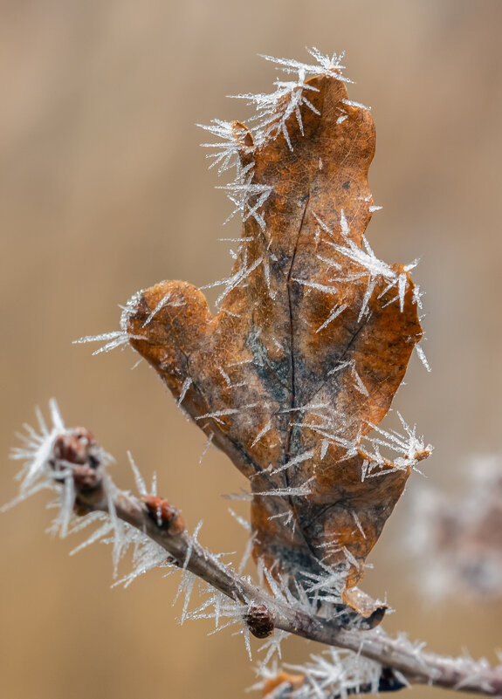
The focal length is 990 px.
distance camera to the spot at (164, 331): 109 millimetres.
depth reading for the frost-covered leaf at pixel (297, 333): 109 millimetres.
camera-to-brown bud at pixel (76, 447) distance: 85 millimetres.
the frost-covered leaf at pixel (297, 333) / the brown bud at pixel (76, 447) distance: 33 millimetres.
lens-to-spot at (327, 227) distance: 107 millimetres.
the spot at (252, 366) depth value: 110 millimetres.
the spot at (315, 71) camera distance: 106 millimetres.
